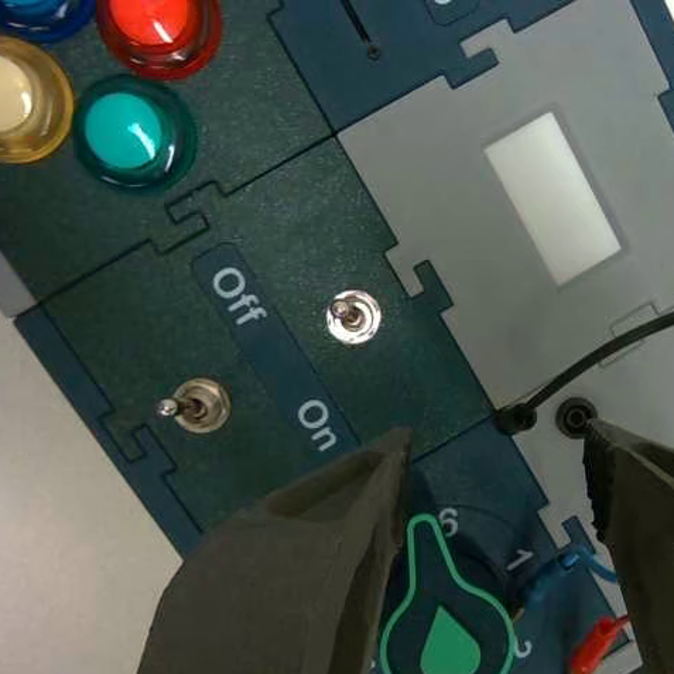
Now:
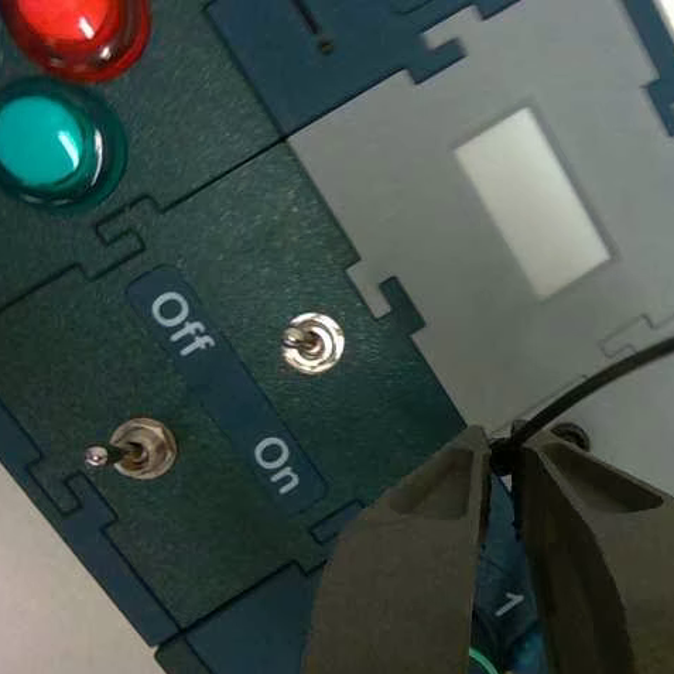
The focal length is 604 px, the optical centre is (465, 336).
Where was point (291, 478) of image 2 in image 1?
[330, 437]
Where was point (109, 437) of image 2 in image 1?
[172, 394]
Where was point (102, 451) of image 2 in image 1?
[173, 403]
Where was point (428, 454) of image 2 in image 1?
[452, 420]
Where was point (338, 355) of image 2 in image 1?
[375, 328]
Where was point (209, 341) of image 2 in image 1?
[262, 312]
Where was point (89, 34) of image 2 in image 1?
[169, 38]
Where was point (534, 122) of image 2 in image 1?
[557, 124]
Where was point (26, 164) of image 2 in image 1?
[111, 151]
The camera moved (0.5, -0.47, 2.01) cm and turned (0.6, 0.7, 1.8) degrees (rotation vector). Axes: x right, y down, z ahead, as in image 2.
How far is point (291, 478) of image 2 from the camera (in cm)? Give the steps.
Match in image 1: (330, 437)
Lens distortion: small
Without the rotation = (330, 437) rotated by (-0.6, -0.7, -1.8) degrees = (325, 448)
Parallax in x = 325 - 291 = 34 px
Pixels from centre = 325 - 465 = -140 px
Depth = (focal length * move right - pixels from centre * move ahead) / parallax = (604 * 0.5 - (-140) * 2.01) / 34 = (302 - (-281.4)) / 34 = 583.4 / 34 = 17.2 cm
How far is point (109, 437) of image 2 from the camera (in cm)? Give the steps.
Match in image 1: (172, 394)
Lens distortion: small
Without the rotation = (172, 394) rotated by (-0.6, -0.7, -1.8) degrees = (165, 410)
Parallax in x = 165 - 109 = 56 px
Pixels from centre = 165 - 465 = -300 px
Depth = (focal length * move right - pixels from centre * move ahead) / parallax = (604 * 0.5 - (-300) * 2.01) / 56 = (302 - (-603)) / 56 = 905 / 56 = 16.2 cm
